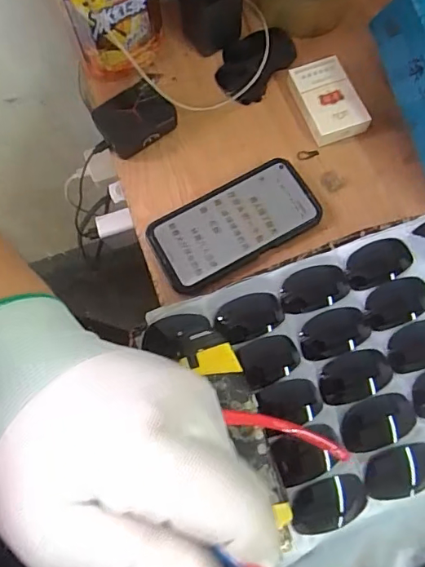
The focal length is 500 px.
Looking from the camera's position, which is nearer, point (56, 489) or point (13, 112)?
point (56, 489)

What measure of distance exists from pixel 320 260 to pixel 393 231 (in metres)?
0.066

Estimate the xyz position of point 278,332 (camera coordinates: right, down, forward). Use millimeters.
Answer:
(50, 37, 383)

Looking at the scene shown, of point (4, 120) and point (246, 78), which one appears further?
point (4, 120)

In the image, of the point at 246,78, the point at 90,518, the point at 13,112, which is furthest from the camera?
the point at 13,112

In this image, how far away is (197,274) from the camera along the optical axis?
47.7 centimetres

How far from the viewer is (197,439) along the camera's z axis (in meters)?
0.163

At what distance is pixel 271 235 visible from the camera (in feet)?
1.586

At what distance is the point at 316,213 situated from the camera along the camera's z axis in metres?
0.486

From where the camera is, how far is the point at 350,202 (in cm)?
50.7

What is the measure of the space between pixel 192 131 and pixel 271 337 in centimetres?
26.1

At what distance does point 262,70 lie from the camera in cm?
55.0

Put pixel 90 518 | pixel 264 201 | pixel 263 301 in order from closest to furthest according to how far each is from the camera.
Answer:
pixel 90 518, pixel 263 301, pixel 264 201

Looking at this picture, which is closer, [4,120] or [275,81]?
[275,81]

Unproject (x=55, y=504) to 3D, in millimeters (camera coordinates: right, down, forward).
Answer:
(-49, 68, 162)

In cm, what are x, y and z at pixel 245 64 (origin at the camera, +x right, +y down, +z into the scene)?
(3.8, -24.9, 55.3)

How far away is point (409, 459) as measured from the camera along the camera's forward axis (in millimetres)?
389

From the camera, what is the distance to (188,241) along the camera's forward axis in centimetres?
48.6

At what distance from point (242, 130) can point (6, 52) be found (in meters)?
0.318

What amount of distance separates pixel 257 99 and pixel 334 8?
0.139m

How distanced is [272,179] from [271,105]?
0.093 metres

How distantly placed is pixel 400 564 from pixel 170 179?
0.379 metres

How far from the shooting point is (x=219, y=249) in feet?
1.583
